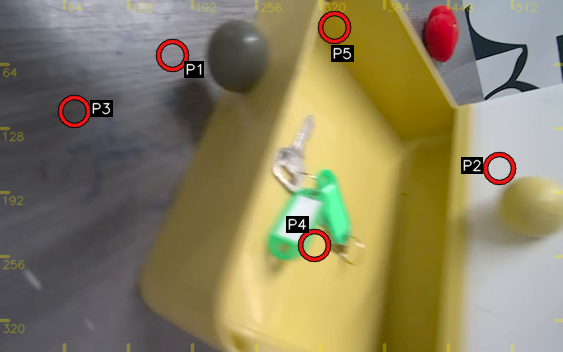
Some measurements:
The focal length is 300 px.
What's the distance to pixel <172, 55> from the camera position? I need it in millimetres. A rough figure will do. Close to 133 mm.
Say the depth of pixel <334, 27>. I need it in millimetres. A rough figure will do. Roughly 216 mm from the viewpoint.
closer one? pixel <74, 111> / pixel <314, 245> Pixel <74, 111> is in front.
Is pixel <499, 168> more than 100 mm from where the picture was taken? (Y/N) Y.
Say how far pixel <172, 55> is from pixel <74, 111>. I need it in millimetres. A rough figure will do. That's roughly 51 mm.
